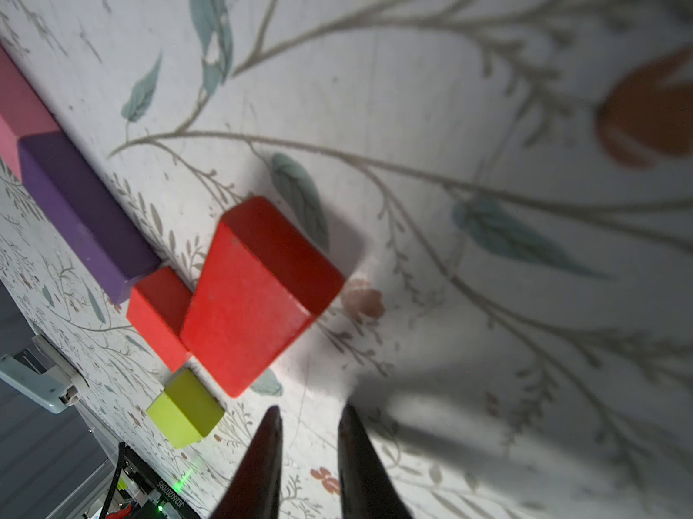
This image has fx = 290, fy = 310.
Work out whether the purple block at (69, 192) or the red block at (269, 283) is the more distant one.
=> the purple block
Let me know whether the red block at (269, 283) exceeds 6 cm in width. Write 1 for yes and 0 for no.
=> 0
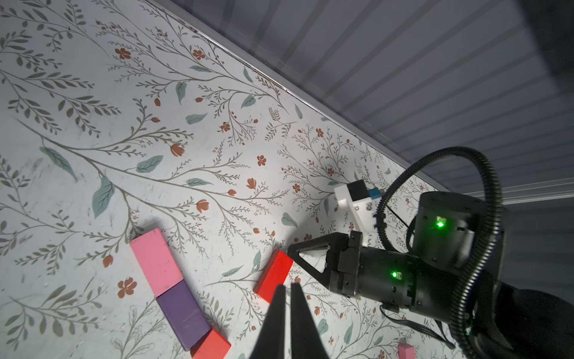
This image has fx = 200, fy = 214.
Work out whether the purple block at (178, 304) or the red block at (278, 267) is the more distant one.
=> the red block
